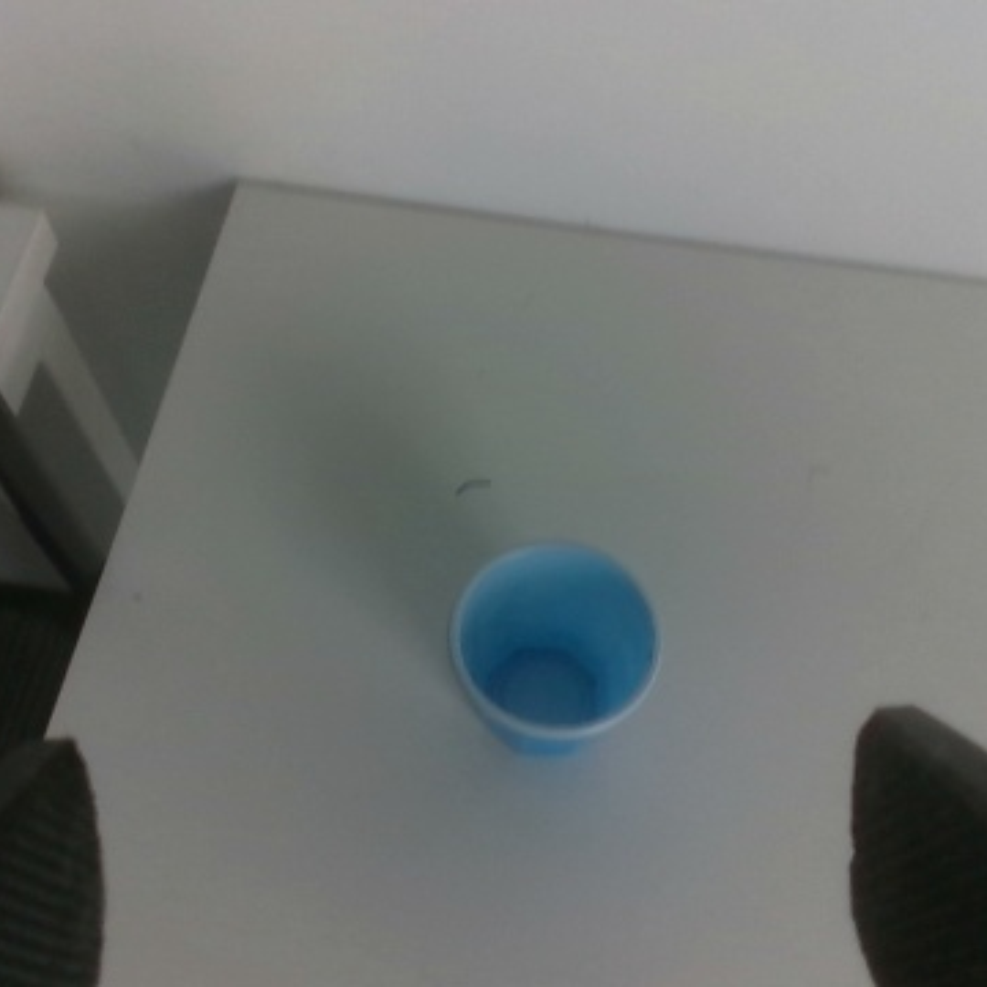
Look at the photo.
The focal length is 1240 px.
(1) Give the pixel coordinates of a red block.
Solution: Not found
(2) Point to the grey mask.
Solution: No grey mask in view
